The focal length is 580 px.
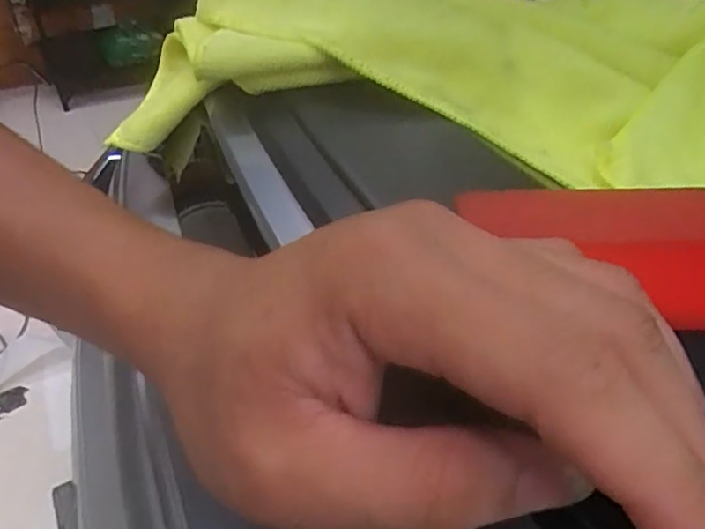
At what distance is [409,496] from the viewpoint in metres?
0.118

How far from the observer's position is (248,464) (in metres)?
0.123

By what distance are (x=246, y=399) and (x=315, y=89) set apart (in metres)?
0.242

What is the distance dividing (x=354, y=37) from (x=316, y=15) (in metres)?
0.031

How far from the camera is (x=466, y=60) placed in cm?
31.3

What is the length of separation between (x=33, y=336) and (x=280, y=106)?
1.496 m

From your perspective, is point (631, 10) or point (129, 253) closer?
point (129, 253)

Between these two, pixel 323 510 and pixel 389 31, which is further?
pixel 389 31

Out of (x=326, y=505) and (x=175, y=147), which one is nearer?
(x=326, y=505)

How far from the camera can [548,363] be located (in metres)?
0.099

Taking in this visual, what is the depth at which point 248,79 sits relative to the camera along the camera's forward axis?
32.3 cm

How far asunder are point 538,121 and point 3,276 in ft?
0.831

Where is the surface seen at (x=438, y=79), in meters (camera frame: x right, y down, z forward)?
(0.046, -0.099, 0.306)

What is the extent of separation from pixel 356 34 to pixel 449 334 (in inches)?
9.22

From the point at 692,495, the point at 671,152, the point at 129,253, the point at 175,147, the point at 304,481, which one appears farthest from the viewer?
the point at 175,147

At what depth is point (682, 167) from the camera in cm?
25.2

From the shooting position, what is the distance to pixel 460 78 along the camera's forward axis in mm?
307

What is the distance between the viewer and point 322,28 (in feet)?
1.007

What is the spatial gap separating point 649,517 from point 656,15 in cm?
31.5

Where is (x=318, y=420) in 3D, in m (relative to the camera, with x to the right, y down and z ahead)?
(-0.007, 0.033, 0.123)

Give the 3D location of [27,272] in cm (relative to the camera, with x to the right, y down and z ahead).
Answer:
(-10.6, 0.3, 19.2)

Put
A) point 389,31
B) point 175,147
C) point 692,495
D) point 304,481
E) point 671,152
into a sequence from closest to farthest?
1. point 692,495
2. point 304,481
3. point 671,152
4. point 389,31
5. point 175,147

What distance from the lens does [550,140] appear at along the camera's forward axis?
0.297 metres
